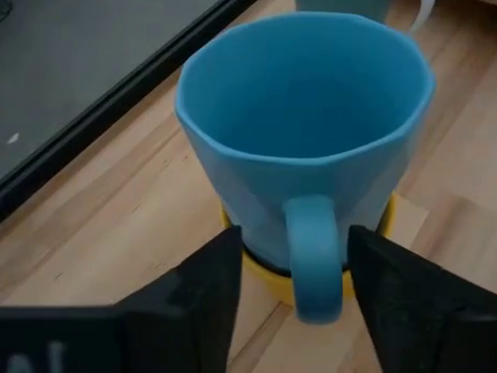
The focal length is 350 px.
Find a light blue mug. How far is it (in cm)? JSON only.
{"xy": [307, 86], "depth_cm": 15.8}
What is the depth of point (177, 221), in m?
0.283
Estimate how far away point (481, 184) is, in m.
0.273
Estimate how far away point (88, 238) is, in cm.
28.4
